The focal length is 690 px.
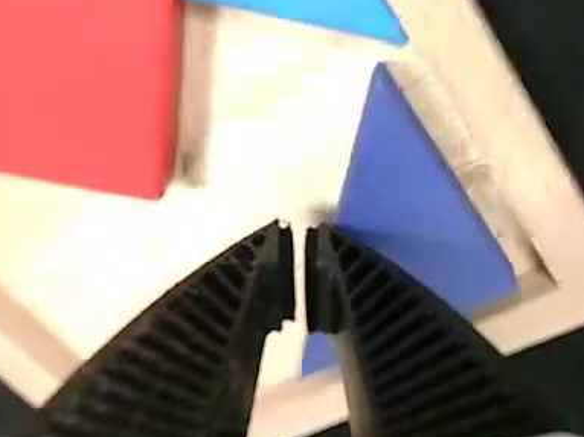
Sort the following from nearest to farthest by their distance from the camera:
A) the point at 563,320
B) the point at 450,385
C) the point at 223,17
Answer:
the point at 450,385
the point at 223,17
the point at 563,320

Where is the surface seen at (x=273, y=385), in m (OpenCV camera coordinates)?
(-0.004, 0.038, 0.161)

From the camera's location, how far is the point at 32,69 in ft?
0.37

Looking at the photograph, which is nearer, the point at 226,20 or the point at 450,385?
the point at 450,385

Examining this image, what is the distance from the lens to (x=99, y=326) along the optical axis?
6.15 inches

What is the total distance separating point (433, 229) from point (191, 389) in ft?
0.18

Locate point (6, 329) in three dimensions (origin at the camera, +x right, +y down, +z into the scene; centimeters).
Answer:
(-5.9, 2.3, 15.3)

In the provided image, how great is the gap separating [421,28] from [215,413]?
0.06 meters

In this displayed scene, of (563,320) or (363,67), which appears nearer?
(363,67)

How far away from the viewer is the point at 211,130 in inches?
4.89

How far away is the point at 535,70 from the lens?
113 mm

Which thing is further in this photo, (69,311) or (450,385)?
(69,311)

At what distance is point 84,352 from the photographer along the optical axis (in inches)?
6.36

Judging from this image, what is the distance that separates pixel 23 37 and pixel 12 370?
79 millimetres

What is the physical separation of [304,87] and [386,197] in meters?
0.03

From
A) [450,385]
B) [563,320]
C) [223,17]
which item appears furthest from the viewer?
[563,320]

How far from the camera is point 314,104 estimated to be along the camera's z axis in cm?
11.9

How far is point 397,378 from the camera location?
0.09m

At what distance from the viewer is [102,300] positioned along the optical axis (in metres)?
0.15

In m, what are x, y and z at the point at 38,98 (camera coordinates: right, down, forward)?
(-0.041, -0.020, 0.114)

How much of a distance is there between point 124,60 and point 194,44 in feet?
0.04

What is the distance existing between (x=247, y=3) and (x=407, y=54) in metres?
0.03

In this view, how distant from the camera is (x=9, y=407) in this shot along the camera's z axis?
0.579 feet
